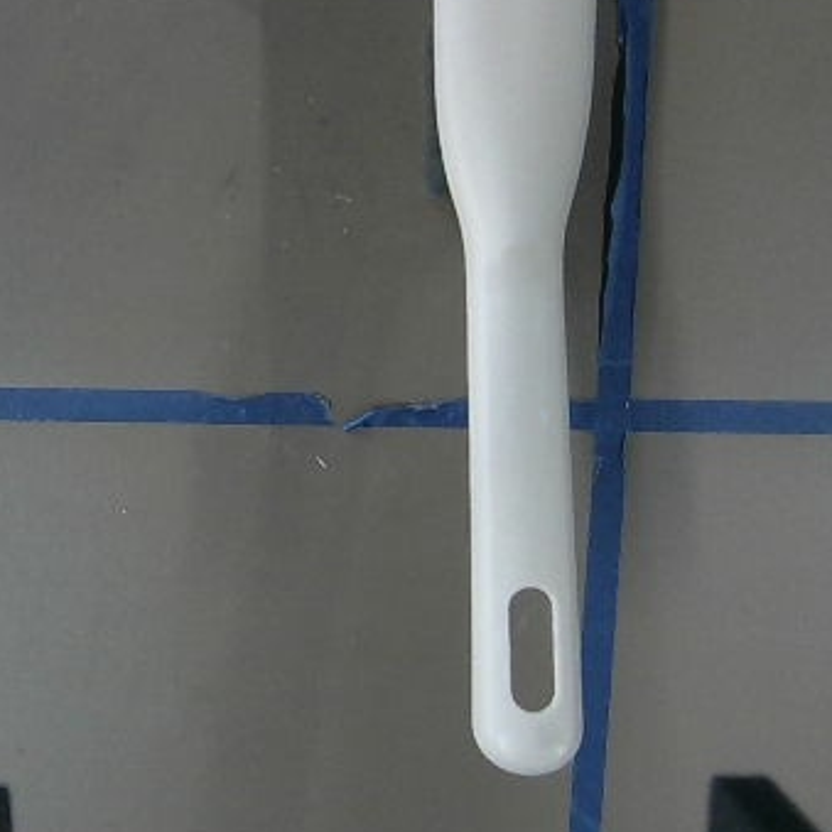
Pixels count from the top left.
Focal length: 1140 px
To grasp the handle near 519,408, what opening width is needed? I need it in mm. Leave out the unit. 23
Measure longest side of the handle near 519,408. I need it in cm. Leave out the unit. 12.2
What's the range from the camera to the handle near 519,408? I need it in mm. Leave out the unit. 266
